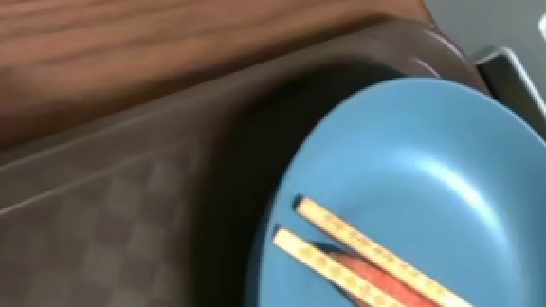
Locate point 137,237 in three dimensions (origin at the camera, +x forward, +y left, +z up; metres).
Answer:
(0.236, 0.047, -0.030)

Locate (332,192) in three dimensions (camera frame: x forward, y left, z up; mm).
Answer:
(274, -27, -17)

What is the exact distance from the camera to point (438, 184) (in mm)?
303

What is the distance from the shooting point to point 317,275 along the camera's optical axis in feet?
0.85

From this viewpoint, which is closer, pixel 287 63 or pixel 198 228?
pixel 198 228

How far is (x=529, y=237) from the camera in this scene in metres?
0.31

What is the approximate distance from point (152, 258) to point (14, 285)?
44 mm

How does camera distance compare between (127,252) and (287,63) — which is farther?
(287,63)

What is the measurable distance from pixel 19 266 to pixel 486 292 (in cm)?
20.9

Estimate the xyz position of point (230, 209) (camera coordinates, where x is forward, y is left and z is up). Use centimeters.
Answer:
(25.6, 1.6, -2.2)

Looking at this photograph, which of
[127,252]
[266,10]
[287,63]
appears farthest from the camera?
[266,10]

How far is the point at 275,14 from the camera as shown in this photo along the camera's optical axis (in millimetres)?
304

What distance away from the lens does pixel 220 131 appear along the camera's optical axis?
10.33 inches

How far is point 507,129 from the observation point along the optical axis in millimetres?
287

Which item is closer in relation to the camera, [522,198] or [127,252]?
[127,252]

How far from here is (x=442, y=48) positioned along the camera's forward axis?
33.1 cm

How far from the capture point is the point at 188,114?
0.822 ft

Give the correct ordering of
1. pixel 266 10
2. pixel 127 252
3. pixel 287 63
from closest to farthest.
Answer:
pixel 127 252 → pixel 287 63 → pixel 266 10

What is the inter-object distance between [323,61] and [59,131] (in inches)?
4.71

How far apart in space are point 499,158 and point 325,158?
0.318 ft

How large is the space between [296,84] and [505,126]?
103mm

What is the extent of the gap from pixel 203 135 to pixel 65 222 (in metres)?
0.06

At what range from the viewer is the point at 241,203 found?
0.26 m
